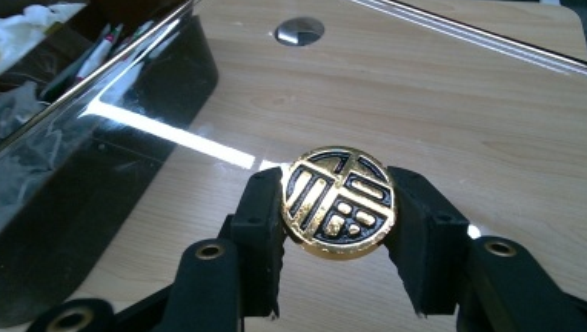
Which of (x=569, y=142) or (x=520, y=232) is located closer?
(x=520, y=232)

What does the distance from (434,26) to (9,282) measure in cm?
36.3

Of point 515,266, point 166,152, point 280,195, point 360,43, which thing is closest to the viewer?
point 515,266

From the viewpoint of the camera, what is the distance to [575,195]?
199 millimetres

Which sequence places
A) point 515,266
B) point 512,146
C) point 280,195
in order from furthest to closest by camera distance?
point 512,146
point 280,195
point 515,266

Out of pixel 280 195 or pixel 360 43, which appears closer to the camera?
pixel 280 195

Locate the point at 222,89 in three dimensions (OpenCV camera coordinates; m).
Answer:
(-0.062, -0.066, 0.294)

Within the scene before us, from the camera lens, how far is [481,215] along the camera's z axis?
7.86 inches

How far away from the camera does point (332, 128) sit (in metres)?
0.254

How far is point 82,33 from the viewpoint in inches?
12.00

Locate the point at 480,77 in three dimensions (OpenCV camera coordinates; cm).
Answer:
(15.3, -7.2, 26.7)

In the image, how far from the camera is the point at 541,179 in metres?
0.209

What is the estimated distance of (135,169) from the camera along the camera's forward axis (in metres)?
0.228

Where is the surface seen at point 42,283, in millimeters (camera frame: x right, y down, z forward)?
(-136, 64, 184)

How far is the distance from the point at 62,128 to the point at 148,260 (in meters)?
0.096

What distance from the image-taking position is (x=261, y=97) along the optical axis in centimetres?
28.3

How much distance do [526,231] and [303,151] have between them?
5.87 inches

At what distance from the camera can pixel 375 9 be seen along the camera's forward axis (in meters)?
0.339

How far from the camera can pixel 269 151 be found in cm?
24.9

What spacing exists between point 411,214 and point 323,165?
0.028 m

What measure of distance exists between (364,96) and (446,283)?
21.6cm

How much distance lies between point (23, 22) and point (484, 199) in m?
0.392

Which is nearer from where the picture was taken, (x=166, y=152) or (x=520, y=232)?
(x=520, y=232)
